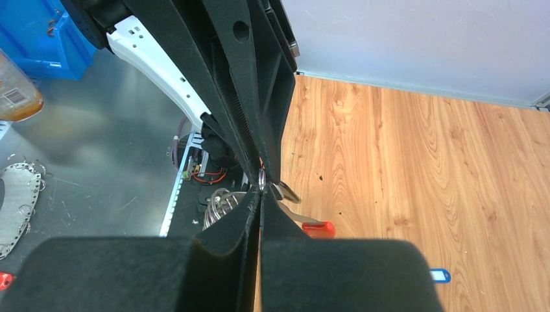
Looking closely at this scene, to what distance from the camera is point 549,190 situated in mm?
562

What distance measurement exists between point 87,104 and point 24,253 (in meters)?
0.290

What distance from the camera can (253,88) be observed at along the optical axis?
137 mm

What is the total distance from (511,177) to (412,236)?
27.5cm

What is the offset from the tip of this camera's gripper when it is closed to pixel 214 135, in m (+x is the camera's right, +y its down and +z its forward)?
(-0.079, -0.047, 0.258)

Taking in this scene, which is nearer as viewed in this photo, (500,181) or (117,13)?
(117,13)

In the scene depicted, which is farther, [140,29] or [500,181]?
[500,181]

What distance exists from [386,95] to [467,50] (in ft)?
0.643

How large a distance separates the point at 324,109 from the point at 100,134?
45.8 cm

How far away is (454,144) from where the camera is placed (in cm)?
59.7

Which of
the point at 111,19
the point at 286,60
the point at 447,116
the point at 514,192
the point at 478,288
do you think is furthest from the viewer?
the point at 447,116

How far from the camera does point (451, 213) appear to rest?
521 mm

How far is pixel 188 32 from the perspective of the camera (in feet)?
0.422

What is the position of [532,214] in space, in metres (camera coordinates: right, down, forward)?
(0.501, 0.115, 0.534)

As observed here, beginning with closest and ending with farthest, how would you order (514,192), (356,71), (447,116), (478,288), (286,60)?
(286,60)
(478,288)
(514,192)
(447,116)
(356,71)

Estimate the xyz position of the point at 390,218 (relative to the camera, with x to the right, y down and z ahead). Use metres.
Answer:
(0.214, 0.117, 0.506)

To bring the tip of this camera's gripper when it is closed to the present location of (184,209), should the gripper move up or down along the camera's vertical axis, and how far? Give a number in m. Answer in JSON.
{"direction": "down", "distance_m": 0.075}

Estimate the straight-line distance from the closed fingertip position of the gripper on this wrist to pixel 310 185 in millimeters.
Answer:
384

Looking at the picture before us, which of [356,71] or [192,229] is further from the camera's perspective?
[356,71]

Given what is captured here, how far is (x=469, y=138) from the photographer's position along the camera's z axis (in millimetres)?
608

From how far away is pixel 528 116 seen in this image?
2.147 ft

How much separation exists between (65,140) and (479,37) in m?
0.861

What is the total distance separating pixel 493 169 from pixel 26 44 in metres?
1.011

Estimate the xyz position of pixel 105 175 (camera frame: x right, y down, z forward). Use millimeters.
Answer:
(-300, 37, 497)

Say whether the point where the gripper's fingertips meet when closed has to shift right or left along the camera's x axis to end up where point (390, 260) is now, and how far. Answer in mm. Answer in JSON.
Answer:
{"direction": "right", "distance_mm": 19}

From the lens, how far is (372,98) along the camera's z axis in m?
0.639

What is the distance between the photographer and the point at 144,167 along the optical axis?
51.1 centimetres
